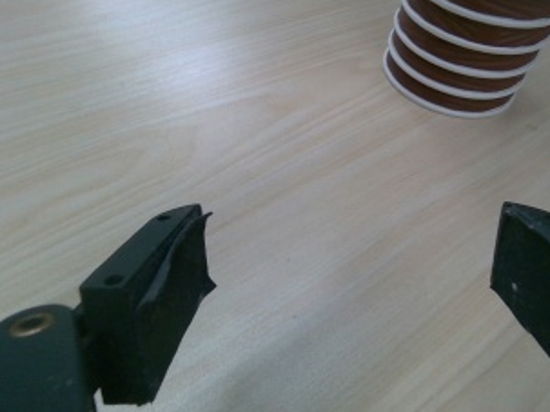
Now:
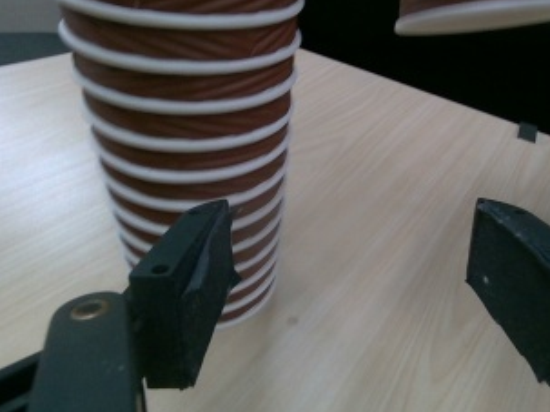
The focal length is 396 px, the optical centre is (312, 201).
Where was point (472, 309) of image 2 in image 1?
out of view
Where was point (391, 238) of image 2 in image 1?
out of view
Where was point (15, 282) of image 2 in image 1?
[291, 48]
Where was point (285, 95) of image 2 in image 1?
moved
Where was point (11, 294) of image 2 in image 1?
[292, 56]
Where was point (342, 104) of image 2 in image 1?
out of view
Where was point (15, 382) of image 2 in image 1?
on the gripper
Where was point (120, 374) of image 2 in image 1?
on the gripper
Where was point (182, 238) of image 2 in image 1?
on the gripper
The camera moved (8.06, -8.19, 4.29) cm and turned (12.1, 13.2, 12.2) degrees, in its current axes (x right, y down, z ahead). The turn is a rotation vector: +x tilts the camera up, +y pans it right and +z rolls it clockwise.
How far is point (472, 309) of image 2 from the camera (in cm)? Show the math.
Same point in image 1: out of view, so can't triangulate
Depth ≈ 24.9 cm
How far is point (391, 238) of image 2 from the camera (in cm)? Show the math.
Same point in image 1: out of view, so can't triangulate
Depth ≈ 29.1 cm
